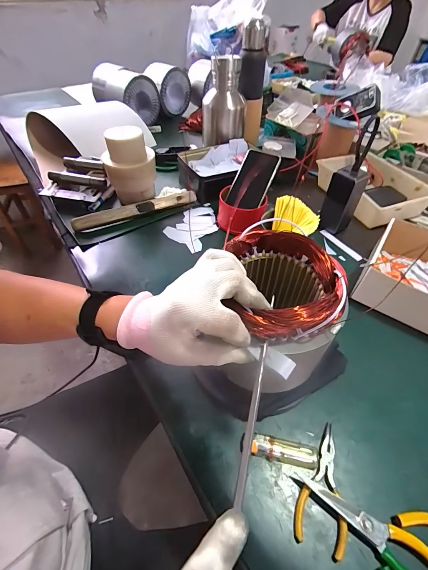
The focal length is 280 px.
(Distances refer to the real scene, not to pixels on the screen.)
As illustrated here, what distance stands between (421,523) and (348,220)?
527 millimetres

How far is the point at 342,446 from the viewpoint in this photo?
0.341 m

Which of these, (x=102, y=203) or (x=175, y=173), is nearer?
(x=102, y=203)

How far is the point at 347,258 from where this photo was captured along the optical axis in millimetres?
578

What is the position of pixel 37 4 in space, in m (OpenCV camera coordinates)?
(-0.860, -1.366, 1.364)

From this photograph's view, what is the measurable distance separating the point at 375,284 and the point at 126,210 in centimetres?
51.1

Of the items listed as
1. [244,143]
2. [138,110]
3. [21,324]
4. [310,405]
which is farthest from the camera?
[138,110]

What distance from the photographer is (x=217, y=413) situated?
1.191 ft

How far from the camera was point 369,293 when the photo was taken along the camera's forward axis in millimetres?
466

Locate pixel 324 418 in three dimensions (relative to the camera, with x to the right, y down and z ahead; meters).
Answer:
(0.144, 0.174, 0.363)

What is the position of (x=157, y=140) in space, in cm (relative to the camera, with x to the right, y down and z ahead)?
(-20.4, -52.5, 101.7)

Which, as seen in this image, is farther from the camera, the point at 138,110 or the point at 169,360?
the point at 138,110

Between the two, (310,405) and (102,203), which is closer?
(310,405)

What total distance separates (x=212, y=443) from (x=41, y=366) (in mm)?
1185

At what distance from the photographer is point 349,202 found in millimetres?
566

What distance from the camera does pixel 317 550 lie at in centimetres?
27.8

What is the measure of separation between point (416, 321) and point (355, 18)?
199.2 cm

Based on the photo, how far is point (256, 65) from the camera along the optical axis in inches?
30.60

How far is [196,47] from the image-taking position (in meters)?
1.426

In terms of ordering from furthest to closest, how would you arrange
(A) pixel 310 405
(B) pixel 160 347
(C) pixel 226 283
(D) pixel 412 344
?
1. (D) pixel 412 344
2. (A) pixel 310 405
3. (B) pixel 160 347
4. (C) pixel 226 283

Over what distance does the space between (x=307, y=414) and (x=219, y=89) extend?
0.776m

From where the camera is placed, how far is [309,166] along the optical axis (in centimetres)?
84.7

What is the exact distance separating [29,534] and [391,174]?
0.942 m
